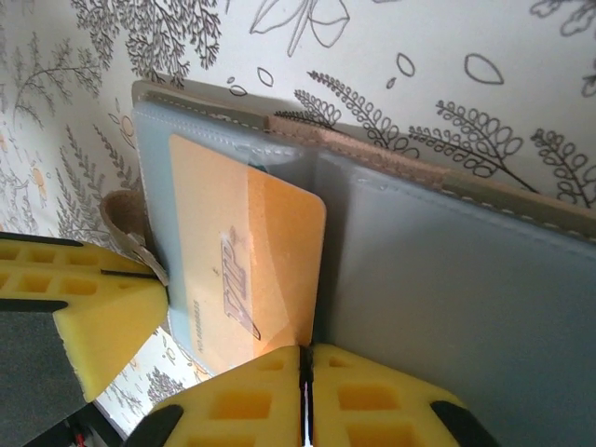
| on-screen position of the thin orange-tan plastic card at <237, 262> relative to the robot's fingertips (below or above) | above |
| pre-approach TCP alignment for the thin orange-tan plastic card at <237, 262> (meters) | left by 0.018, up by 0.022 |
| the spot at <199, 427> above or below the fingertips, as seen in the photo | below |
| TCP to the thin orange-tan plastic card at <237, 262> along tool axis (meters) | 0.013 |
